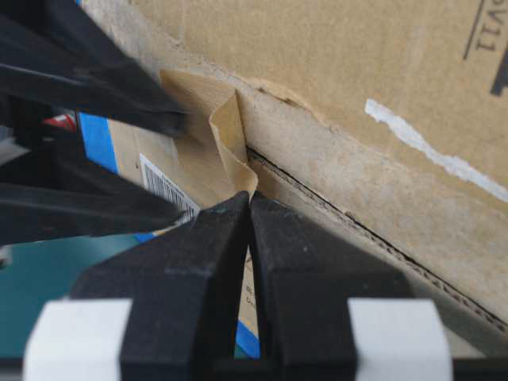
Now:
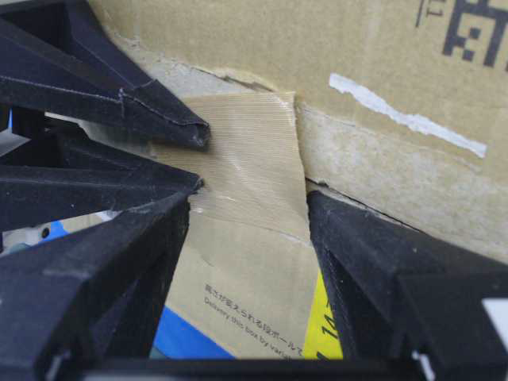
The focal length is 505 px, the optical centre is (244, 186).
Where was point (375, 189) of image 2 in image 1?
[403, 231]
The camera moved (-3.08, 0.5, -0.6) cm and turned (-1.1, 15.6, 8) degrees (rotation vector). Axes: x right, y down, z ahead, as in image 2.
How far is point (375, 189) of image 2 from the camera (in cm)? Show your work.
Same point in image 1: (403, 231)
Lens distortion: small
Without the rotation = (403, 231) rotated by (1.1, -15.6, -8) degrees = (265, 207)
Disparity in x = 265 - 375 = -110 px
Pixels from centre = 265 - 244 = 21 px
Depth = (focal length * move right - pixels from centre * move ahead) / disparity = (505 * (-3.08) - 21 * (-0.6)) / (-110) = (-1555.4 - (-12.6)) / (-110) = -1542.8 / (-110) = 14.0 cm
